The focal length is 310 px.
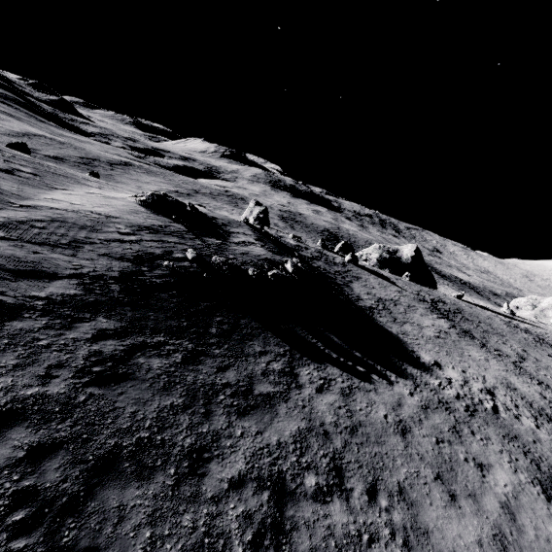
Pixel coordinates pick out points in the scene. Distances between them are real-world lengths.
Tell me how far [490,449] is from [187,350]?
1320 centimetres

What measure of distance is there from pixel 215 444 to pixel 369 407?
23.8ft

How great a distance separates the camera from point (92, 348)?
8.98m

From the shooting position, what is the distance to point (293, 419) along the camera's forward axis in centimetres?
1040

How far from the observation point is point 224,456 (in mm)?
7966

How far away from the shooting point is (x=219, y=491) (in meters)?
7.07

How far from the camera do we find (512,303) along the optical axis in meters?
77.8

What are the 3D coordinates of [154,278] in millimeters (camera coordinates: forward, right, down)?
(14382, -5716, 100)

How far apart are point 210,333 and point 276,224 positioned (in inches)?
2607

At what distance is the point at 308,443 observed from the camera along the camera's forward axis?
31.8 feet

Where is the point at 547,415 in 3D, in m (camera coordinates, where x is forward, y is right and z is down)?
(19.02, 16.05, 8.24)

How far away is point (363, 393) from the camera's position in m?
13.8

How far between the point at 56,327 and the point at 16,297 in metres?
1.76

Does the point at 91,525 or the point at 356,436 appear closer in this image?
the point at 91,525

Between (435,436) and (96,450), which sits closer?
(96,450)

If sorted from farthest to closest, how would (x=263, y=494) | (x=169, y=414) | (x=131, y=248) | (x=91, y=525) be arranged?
(x=131, y=248), (x=169, y=414), (x=263, y=494), (x=91, y=525)

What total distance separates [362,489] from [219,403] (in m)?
4.73

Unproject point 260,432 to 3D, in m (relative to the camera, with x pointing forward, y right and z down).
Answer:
(9.22, -0.46, 4.60)

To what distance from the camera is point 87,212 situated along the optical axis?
17.0 m

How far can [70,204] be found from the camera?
56.7 feet

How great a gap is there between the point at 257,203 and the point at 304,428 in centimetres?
5614

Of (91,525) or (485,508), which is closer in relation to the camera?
(91,525)

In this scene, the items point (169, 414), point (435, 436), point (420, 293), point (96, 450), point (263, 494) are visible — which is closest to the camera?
point (96, 450)
